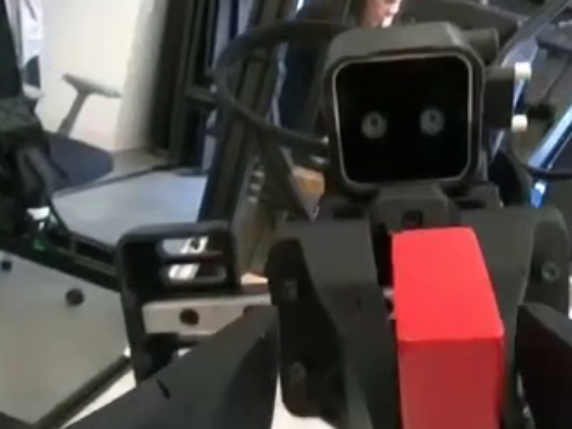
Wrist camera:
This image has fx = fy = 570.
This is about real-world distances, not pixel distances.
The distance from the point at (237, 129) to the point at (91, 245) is 25 centimeters.
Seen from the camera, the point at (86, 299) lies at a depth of 238 centimeters.
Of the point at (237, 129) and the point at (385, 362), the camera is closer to the point at (385, 362).
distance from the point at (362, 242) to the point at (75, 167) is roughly 233 centimeters
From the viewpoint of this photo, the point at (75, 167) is 232 centimeters away.
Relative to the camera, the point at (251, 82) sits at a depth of 59 centimeters.
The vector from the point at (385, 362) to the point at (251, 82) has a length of 50 centimeters.
